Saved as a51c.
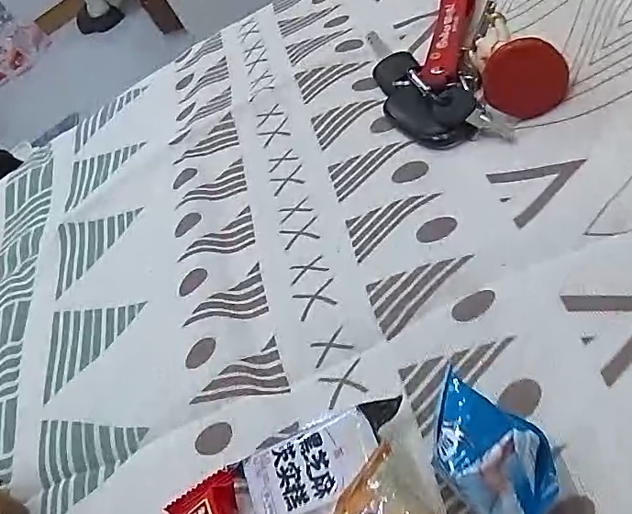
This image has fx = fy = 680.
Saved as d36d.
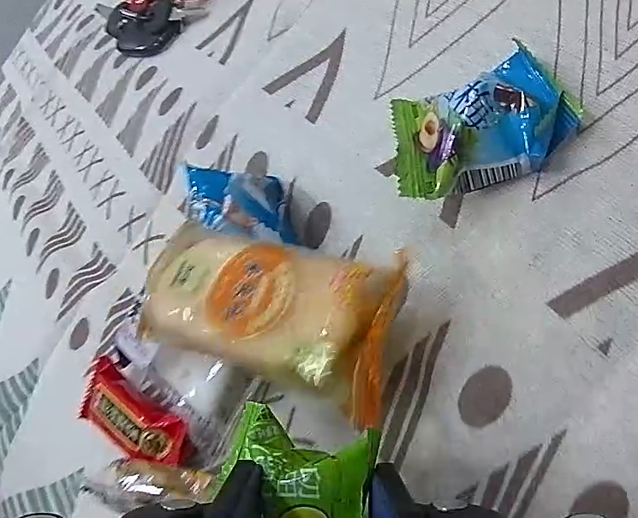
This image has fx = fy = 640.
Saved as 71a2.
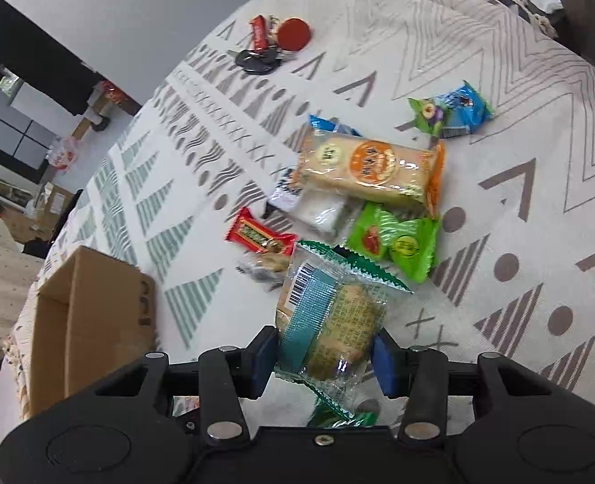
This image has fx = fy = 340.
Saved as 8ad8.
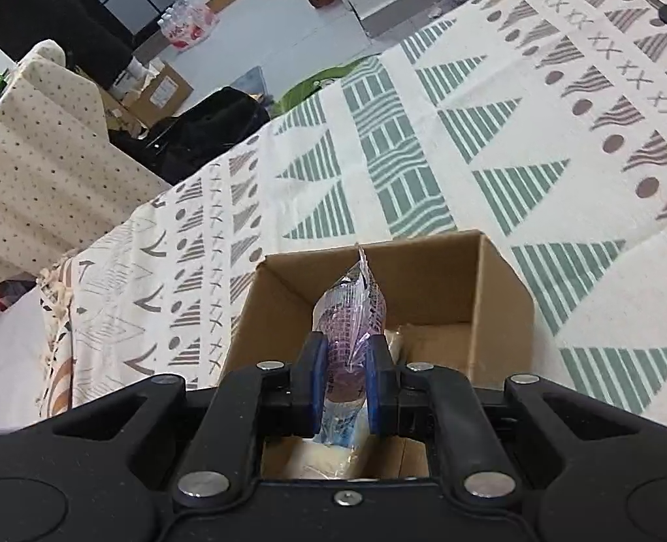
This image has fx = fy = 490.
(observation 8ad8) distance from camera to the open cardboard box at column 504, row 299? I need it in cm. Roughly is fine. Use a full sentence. The distance between the lens and the open cardboard box at column 504, row 299 is 23 cm.
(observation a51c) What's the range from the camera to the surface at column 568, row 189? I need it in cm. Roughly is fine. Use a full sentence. The surface at column 568, row 189 appears at a camera distance of 28 cm.
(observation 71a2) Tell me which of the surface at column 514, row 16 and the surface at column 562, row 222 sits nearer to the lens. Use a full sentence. Out of the surface at column 514, row 16 and the surface at column 562, row 222, closest to the camera is the surface at column 562, row 222.
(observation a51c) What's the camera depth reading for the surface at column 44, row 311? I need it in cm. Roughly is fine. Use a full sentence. The surface at column 44, row 311 is at a depth of 41 cm.
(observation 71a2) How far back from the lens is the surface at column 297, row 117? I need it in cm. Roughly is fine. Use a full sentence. Looking through the camera, the surface at column 297, row 117 is about 31 cm away.
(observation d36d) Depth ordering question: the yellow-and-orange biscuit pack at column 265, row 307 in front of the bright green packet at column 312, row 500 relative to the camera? No.
